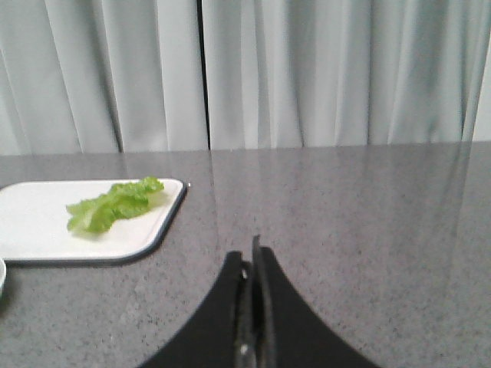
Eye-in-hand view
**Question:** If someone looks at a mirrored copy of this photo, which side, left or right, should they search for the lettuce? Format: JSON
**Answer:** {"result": "right"}

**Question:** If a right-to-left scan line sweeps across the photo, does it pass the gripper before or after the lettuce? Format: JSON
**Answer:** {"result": "before"}

